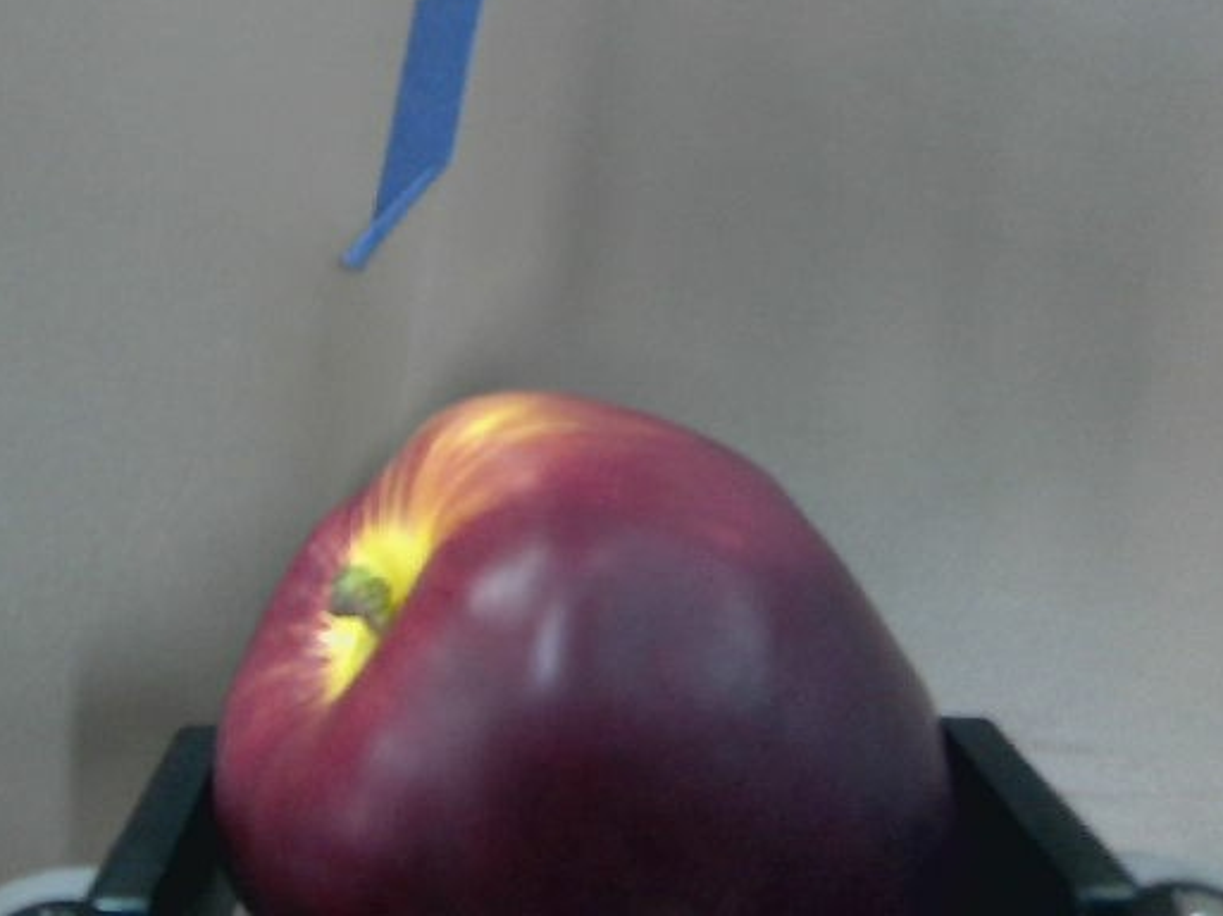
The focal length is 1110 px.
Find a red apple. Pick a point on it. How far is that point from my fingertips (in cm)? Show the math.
Where the fingertips would meet: pixel (576, 744), depth ≈ 16.0 cm
Red apple: pixel (566, 676), depth ≈ 11.3 cm
Ahead = object depth - fingertip depth = 11.3 - 16.0 = -4.7 cm
Right of the fingertips ≈ -0.5 cm
Down from the fingertips ≈ -2.4 cm
Distance = sqrt(ahead^2 + right^2 + down^2) = sqrt((-4.7)^2 + (-0.5)^2 + (-2.4)^2) = 5.3 cm
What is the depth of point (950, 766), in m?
0.135
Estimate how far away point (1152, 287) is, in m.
0.200
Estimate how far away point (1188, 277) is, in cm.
20.2
